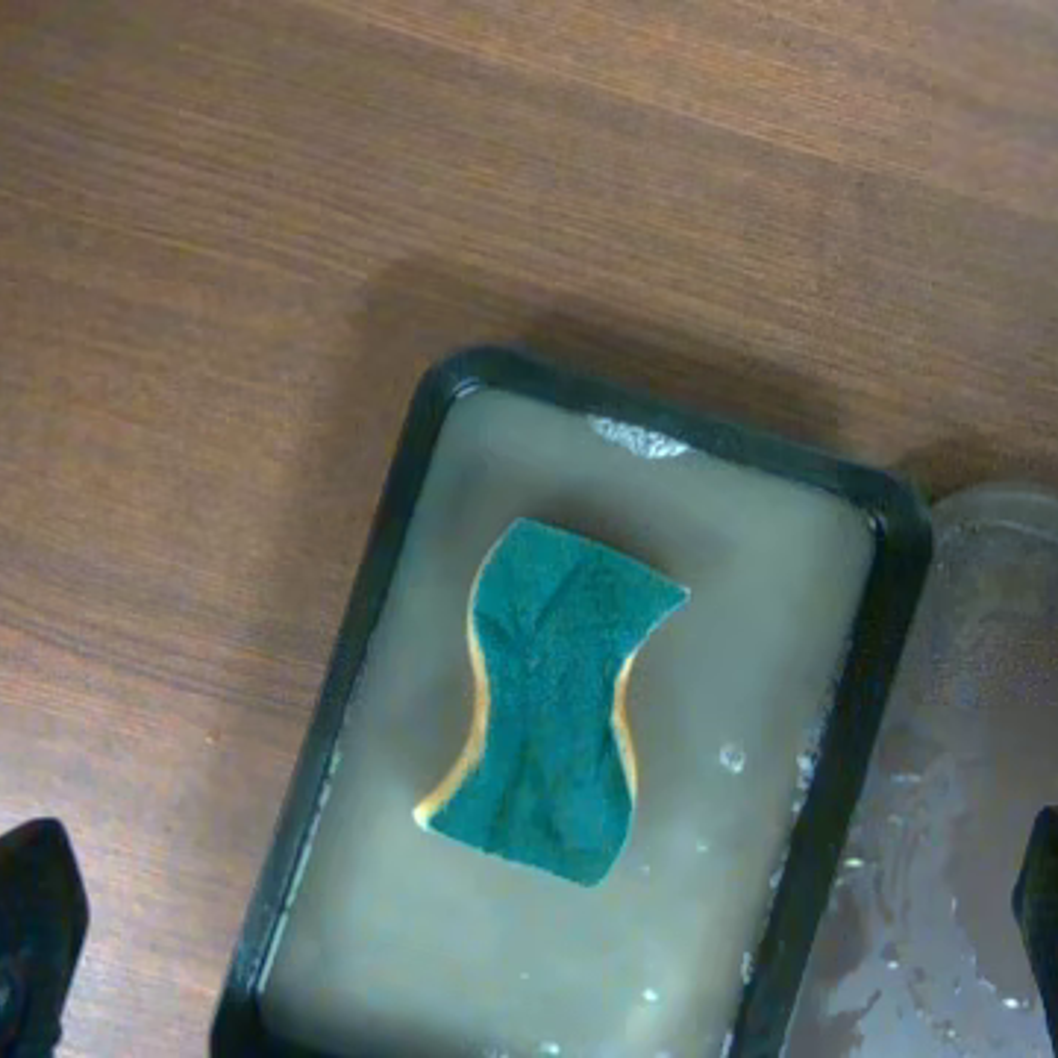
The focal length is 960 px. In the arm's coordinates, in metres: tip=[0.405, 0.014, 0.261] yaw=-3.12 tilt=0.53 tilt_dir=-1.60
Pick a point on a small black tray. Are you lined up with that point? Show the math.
Small black tray: pixel (486, 368)
Spot straight below the gripper: (533, 677)
Offset right in the image ≈ -0.019 m
Offset up in the image ≈ 0.113 m
Image right, in the arm's axes = (cos(yaw), sin(yaw)) = (cos(-3.12), sin(-3.12)) = (-1.000, -0.022)
Image up, in the arm's axes = (-sin(yaw), cos(yaw)) = (0.022, -1.000)
Move = offset right × image right + offset up × image up = -0.019 × (-1.000, -0.022) + 0.113 × (0.022, -1.000) = (0.021, -0.113) m
Target = tip + move = (0.405, 0.014) + (0.021, -0.113) = (0.426, -0.099) m
Length of the move = √(0.021² + (-0.113)²) = 0.115 m
Lined up (within 0.02 m)? 0.115 ≥ 0.02, so no
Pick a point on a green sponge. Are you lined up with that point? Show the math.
Green sponge: pixel (533, 797)
Spot straight below the gripper: (533, 677)
Offset right in the image ≈ 0.001 m
Offset up in the image ≈ -0.041 m
Image right, in the arm's axes = (cos(yaw), sin(yaw)) = (cos(-3.12), sin(-3.12)) = (-1.000, -0.022)
Image up, in the arm's axes = (-sin(yaw), cos(yaw)) = (0.022, -1.000)
Move = offset right × image right + offset up × image up = 0.001 × (-1.000, -0.022) + (-0.041) × (0.022, -1.000) = (-0.002, 0.041) m
Target = tip + move = (0.405, 0.014) + (-0.002, 0.041) = (0.403, 0.055) m
Length of the move = √((-0.002)² + 0.041²) = 0.041 m
Lined up (within 0.02 m)? 0.041 ≥ 0.02, so no
